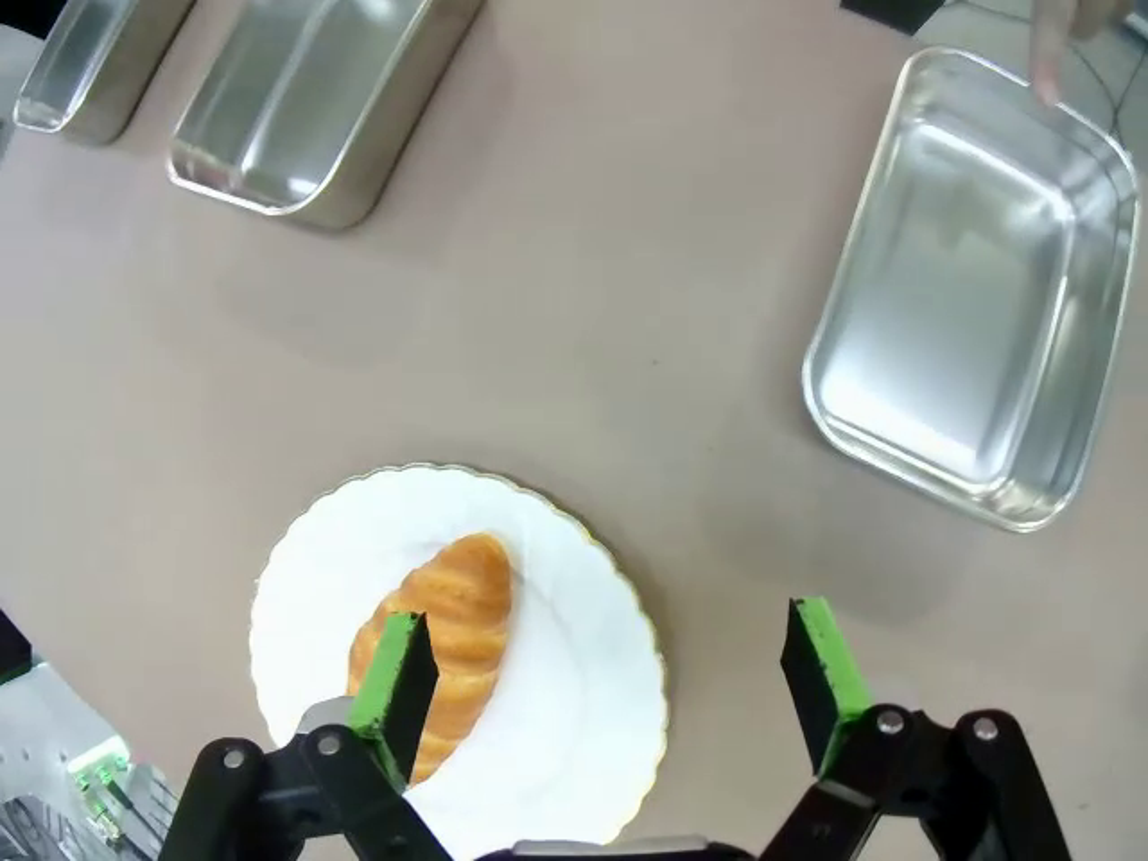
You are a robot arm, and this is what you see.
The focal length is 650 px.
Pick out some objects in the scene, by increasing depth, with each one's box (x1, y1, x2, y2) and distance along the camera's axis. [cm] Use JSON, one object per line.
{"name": "golden brown croissant", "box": [348, 533, 511, 784], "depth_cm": 27.0}
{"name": "white plate", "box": [249, 465, 667, 859], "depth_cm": 28.4}

